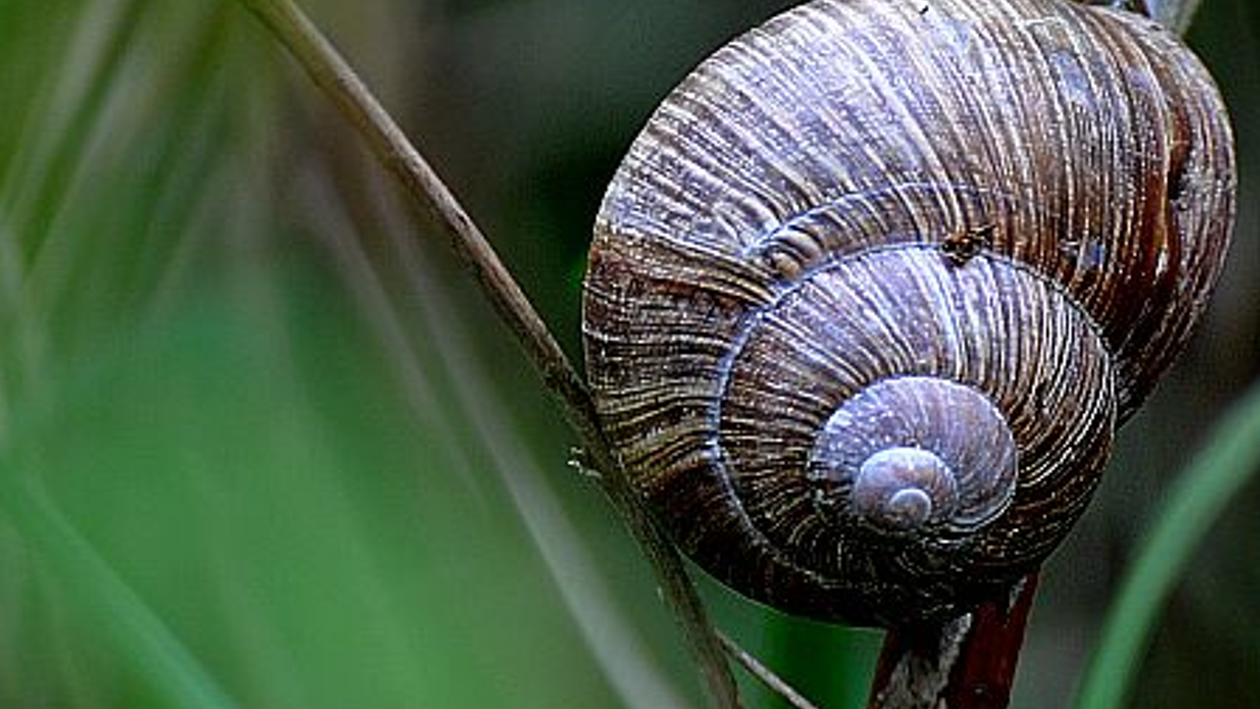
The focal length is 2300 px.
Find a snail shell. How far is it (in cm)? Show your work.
Position in the image: (904, 282)
Edge pixels: (673, 530), (1151, 23)
Apparent span = √((1151 − 673)² + (530 − 23)²) = 697 px
Physical span ≈ 3.7 cm
Distance from the camera = focal length × physical span / apparent span = 2300 × 3.7 / 697 = 12.2 cm
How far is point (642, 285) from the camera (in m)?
0.12
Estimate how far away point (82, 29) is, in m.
0.14
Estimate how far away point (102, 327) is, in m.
0.14
